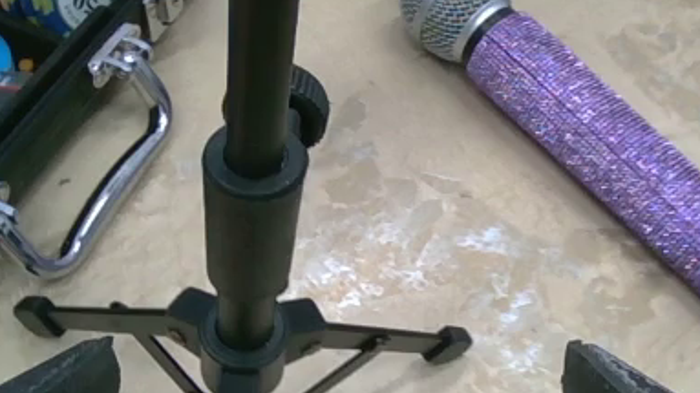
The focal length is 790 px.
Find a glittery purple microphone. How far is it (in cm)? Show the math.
Position in the image: (532, 77)
Edge pixels: (574, 177), (636, 112)
Span in the image = √((636 - 574)² + (177 - 112)²) = 90 px
Real span ≈ 3.9 cm
Distance from the camera = focal length · real span / span in the image = 790 · 3.9 / 90 = 34.2 cm
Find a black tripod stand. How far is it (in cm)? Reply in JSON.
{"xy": [247, 333], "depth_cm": 18.4}
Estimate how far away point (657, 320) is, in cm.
33.6
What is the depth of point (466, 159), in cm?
37.0
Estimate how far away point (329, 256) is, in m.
0.328
